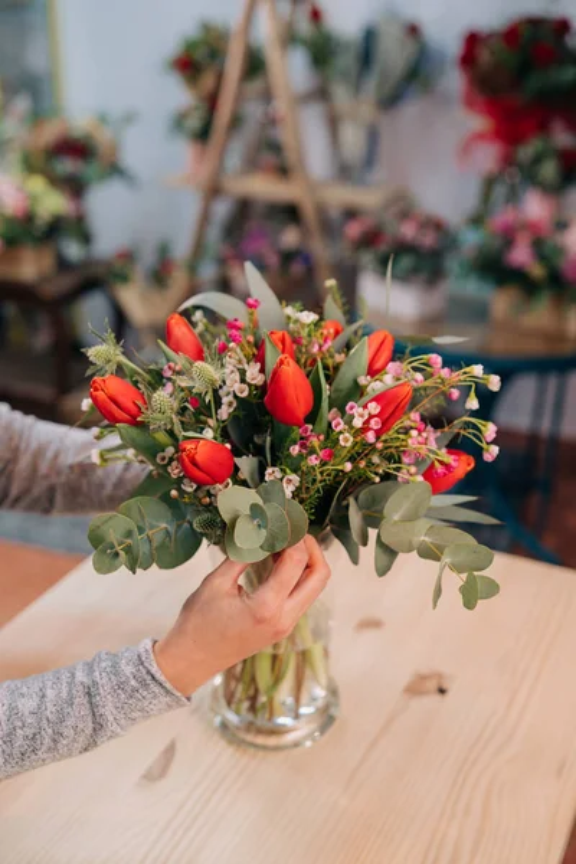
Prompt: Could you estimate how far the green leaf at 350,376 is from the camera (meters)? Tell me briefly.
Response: Depth: 1.29 meters.

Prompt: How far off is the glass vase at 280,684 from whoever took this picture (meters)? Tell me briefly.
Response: Roughly 1.43 meters.

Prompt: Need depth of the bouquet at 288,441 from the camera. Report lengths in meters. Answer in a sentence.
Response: It's roughly 1.27 meters from the lens.

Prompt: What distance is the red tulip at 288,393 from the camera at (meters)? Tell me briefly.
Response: About 1.21 meters.

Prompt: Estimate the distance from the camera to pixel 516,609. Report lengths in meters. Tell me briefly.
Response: 1.64 meters or so.

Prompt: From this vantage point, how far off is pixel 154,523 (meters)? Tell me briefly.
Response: 1.28 meters, roughly.

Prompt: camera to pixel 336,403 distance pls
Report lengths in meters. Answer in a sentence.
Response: I'd say 1.31 meters.

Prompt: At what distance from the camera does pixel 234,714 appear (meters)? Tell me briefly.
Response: Approximately 1.44 meters.

